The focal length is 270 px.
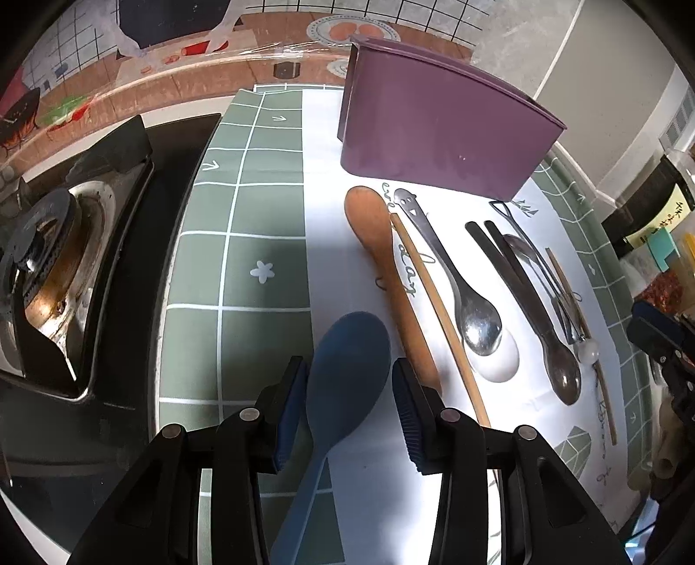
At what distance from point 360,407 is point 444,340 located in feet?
0.218

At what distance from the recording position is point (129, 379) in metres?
0.100

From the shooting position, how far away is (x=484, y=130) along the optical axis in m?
0.154

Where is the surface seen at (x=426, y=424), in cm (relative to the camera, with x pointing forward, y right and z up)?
(7.4, 2.5, -4.1)

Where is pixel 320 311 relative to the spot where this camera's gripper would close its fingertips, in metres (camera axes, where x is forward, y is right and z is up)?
(0.012, -0.015, 0.025)

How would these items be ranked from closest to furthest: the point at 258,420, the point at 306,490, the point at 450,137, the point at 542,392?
the point at 258,420 < the point at 306,490 < the point at 542,392 < the point at 450,137

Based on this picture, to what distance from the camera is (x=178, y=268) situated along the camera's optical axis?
0.131 meters

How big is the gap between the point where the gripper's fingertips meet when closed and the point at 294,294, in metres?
0.047

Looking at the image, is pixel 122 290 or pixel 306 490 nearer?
pixel 306 490

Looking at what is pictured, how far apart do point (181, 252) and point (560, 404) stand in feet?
0.910

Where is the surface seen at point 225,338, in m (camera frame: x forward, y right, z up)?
(0.123, -0.062, -0.023)

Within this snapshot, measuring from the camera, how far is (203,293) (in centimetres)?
12.9

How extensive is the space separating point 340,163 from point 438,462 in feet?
0.685

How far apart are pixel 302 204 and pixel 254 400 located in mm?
127

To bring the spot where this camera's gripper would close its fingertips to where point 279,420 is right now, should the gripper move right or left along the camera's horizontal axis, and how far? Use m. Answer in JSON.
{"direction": "left", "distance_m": 0.021}

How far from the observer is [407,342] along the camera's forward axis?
140 mm

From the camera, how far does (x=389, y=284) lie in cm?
15.6

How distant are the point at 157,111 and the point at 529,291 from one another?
0.461m

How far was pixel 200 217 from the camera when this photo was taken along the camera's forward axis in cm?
14.9

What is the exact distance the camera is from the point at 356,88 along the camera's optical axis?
137mm

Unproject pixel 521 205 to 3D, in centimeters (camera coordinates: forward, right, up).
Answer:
(23.2, 18.6, 9.5)

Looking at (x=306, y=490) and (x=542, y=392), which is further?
(x=542, y=392)

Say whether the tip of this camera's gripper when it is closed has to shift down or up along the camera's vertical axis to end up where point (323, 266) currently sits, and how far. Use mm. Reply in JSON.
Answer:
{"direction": "up", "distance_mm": 51}

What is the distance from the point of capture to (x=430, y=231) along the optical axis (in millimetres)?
183

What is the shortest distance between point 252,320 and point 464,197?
0.657 feet

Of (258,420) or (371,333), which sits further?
(371,333)

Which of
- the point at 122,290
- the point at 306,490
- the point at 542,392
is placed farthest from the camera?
the point at 542,392
